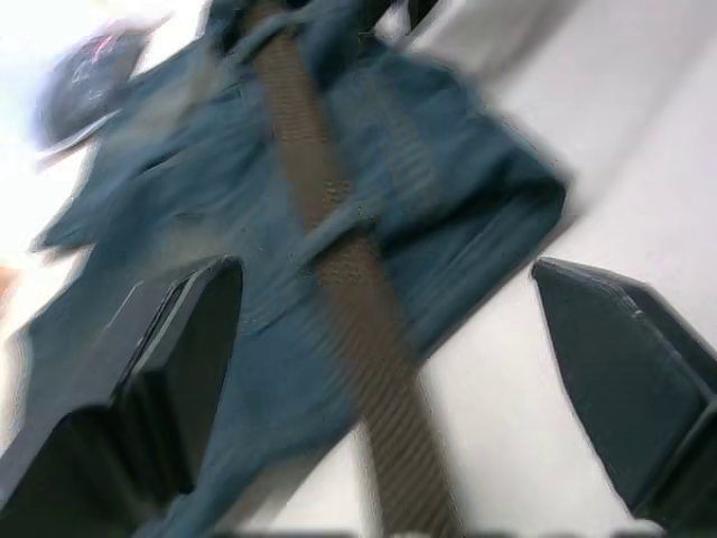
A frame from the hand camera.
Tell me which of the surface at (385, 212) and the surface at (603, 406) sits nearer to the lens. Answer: The surface at (603, 406)
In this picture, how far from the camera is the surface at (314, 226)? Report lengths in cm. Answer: 16.3cm
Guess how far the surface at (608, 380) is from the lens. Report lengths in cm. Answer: 7.5cm
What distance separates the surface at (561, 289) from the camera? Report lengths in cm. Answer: 8.9cm
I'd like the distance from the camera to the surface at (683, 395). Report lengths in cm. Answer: 6.0cm
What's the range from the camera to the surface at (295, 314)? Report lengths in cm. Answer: 17.2cm
